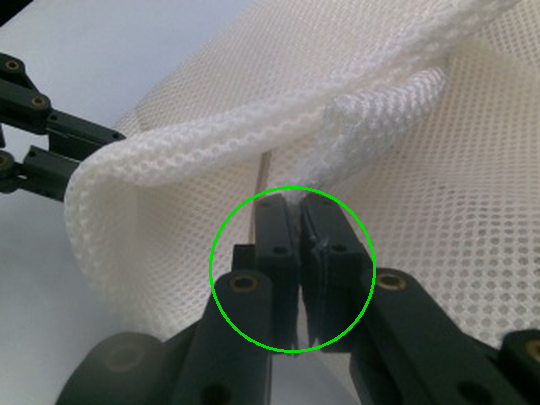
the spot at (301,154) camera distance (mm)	151
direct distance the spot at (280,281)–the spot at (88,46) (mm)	365
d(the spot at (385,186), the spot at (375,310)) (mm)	110
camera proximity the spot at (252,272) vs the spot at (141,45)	spot at (252,272)
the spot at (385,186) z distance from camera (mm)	164
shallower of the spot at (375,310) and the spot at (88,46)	spot at (375,310)
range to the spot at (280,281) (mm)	78
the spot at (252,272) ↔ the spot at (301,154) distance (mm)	86
